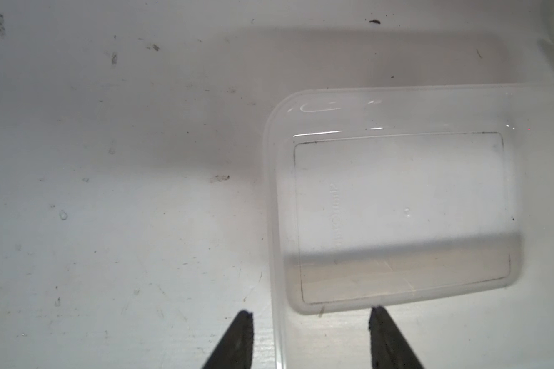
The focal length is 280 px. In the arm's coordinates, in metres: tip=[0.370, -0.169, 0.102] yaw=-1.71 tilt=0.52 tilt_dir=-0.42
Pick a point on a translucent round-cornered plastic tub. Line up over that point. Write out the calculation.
Translucent round-cornered plastic tub: pixel (452, 200)
Spot straight below the gripper: (284, 248)
Gap right in the picture ≈ 0.120 m
Gap up in the picture ≈ 0.029 m
Picture right, in the arm's axes = (cos(yaw), sin(yaw)) = (cos(-1.71), sin(-1.71)) = (-0.139, -0.990)
Picture up, in the arm's axes = (-sin(yaw), cos(yaw)) = (0.990, -0.139)
Move = gap right · picture right + gap up · picture up = 0.120 · (-0.139, -0.990) + 0.029 · (0.990, -0.139) = (0.012, -0.123) m
Goal = tip + move = (0.370, -0.169) + (0.012, -0.123) = (0.382, -0.292) m
Distance to move = √(0.012² + (-0.123)²) = 0.124 m
Lined up already (within 0.02 m)? 0.124 ≥ 0.02, so no
